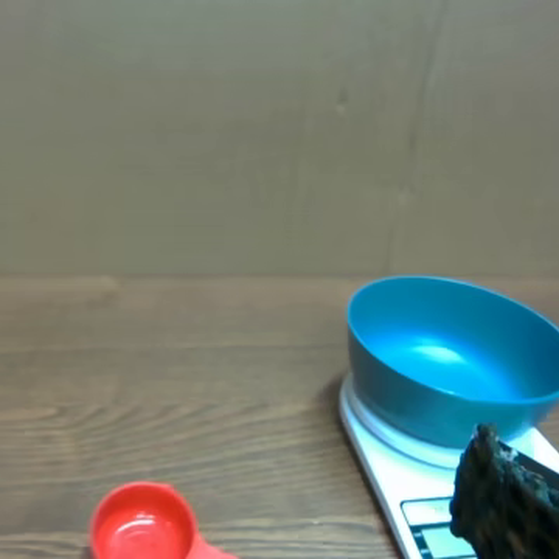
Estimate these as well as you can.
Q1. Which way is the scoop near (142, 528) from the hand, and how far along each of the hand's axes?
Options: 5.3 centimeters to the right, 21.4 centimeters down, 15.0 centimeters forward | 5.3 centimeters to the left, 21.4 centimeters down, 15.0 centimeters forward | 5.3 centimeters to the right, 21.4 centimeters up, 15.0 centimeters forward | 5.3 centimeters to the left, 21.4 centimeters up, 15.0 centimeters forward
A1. 5.3 centimeters to the left, 21.4 centimeters down, 15.0 centimeters forward

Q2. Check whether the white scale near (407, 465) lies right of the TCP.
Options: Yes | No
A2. Yes

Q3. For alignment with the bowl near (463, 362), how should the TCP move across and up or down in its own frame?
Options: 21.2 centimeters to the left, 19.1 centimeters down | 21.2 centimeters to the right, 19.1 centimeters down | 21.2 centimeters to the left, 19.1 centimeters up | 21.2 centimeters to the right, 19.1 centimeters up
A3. 21.2 centimeters to the right, 19.1 centimeters down

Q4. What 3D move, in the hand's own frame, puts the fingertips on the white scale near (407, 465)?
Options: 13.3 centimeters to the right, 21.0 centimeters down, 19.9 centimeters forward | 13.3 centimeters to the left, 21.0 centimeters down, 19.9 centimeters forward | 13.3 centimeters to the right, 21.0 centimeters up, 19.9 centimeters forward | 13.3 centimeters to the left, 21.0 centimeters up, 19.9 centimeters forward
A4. 13.3 centimeters to the right, 21.0 centimeters down, 19.9 centimeters forward

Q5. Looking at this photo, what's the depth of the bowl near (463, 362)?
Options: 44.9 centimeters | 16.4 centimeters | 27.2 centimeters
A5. 44.9 centimeters

